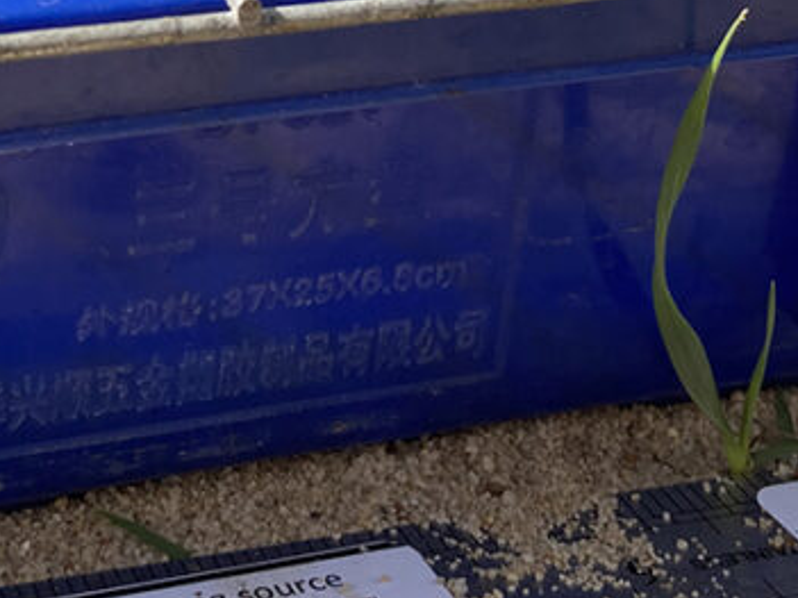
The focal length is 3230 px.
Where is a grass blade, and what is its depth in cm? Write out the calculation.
Location: (662, 214)
Edges: (728, 455), (742, 10)
Apparent size = sqrt((742 - 728)**2 + (455 - 10)**2) = 445 px
Real size ~ 6.1 cm
Depth = focal length * real size / apparent size = 3230 * 6.1 / 445 = 44.3 cm
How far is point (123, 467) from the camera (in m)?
0.44
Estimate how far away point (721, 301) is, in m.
0.46
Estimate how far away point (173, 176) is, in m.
0.42
